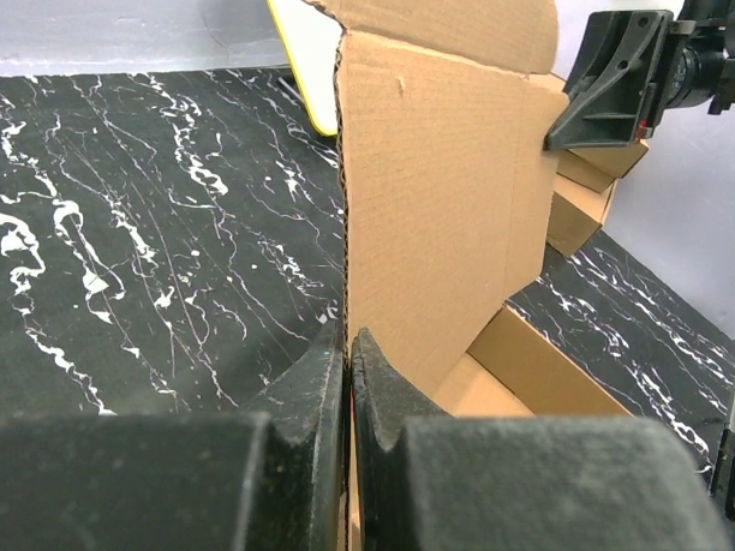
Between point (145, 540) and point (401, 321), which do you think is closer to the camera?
point (145, 540)

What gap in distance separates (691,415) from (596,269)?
214 millimetres

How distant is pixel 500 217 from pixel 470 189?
0.083 meters

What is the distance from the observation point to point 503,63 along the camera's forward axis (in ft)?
0.890

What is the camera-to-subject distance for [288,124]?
568 millimetres

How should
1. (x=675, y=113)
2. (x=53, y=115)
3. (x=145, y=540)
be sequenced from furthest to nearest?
(x=675, y=113), (x=53, y=115), (x=145, y=540)

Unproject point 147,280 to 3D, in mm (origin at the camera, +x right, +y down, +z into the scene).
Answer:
(-164, 4, 344)

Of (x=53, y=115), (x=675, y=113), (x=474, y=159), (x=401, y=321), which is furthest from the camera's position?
(x=675, y=113)

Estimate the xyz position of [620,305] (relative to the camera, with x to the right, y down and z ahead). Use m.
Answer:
(0.328, 0.039, 0.615)

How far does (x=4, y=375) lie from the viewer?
263mm

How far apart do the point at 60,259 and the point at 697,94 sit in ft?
1.672

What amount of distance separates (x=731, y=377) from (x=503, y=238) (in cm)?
48.8

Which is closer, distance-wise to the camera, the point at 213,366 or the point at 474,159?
the point at 474,159

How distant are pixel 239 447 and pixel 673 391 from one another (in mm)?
626

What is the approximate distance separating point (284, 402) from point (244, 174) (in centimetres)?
42.0

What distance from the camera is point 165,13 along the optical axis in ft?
1.683

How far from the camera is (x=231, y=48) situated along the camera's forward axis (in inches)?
23.82

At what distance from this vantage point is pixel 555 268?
608 millimetres

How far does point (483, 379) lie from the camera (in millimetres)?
420

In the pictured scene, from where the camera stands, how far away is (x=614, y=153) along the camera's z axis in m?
0.621

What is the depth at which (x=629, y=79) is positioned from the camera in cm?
36.5

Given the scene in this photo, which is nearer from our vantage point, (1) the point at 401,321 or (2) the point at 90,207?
(1) the point at 401,321

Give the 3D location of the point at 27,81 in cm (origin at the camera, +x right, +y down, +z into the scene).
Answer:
(-32.0, -18.3, 42.9)
